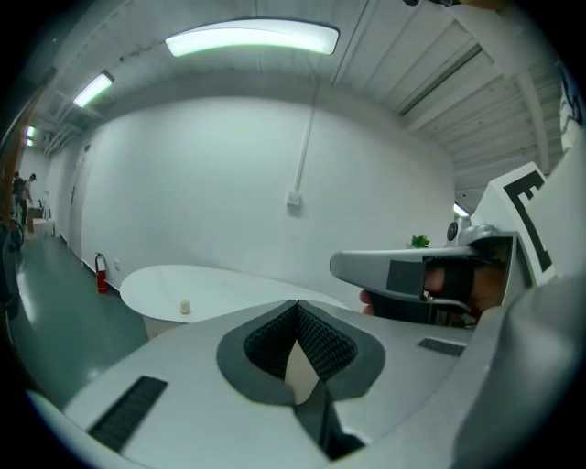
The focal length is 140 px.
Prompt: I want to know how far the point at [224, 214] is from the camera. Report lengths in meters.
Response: 0.945

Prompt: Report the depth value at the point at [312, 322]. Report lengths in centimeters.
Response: 8.4

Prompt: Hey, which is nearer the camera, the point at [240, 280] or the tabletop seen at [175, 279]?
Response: tabletop seen at [175, 279]

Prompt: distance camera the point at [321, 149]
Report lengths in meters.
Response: 0.948

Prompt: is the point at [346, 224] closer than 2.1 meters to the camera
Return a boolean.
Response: true

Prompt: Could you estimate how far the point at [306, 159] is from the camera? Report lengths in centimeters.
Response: 94.6

